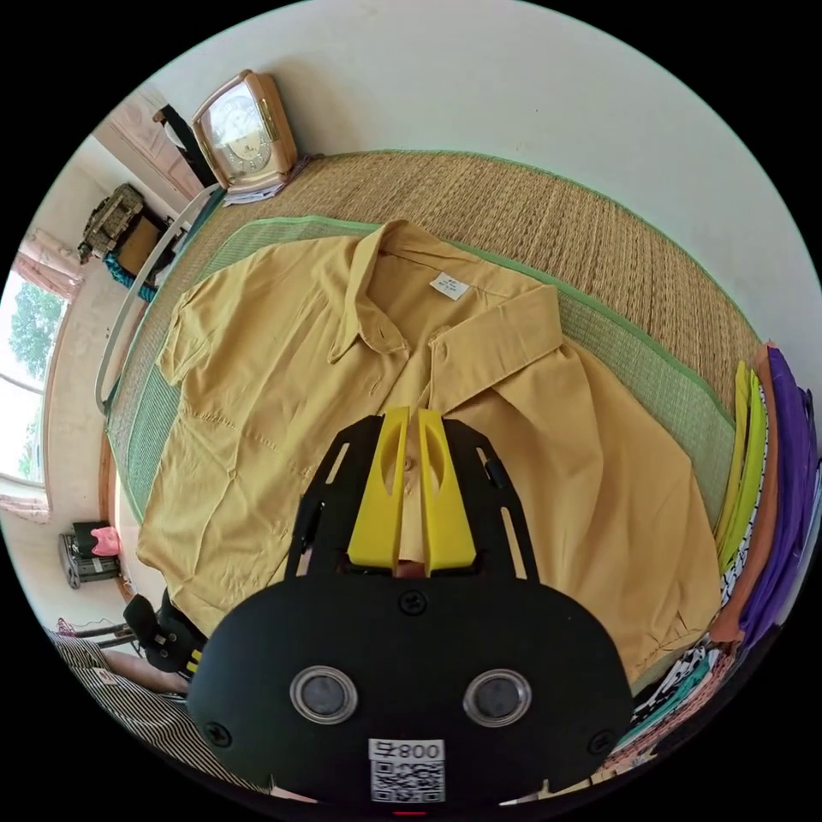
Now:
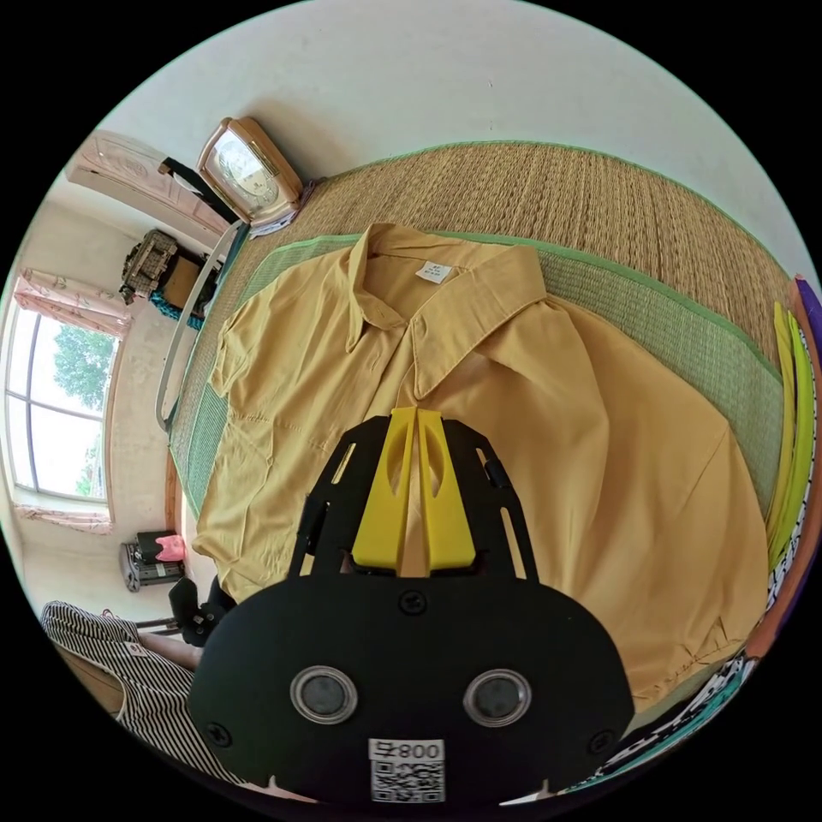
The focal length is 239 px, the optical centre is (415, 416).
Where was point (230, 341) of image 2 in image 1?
[187, 318]
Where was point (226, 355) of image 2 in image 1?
[180, 335]
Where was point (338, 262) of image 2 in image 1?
[341, 252]
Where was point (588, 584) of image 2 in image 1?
[576, 591]
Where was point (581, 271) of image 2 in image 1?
[588, 315]
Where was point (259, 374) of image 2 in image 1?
[222, 366]
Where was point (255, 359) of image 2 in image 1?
[218, 346]
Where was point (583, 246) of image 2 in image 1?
[590, 291]
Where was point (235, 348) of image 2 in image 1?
[191, 327]
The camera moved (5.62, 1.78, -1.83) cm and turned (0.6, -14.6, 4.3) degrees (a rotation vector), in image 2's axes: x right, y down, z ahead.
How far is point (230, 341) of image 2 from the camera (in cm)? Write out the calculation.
Match in image 1: (187, 318)
Lens distortion: too large to triangulate
Depth: about 40.1 cm
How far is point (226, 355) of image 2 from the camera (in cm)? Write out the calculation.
Match in image 1: (180, 335)
Lens distortion: too large to triangulate
Depth: about 40.8 cm
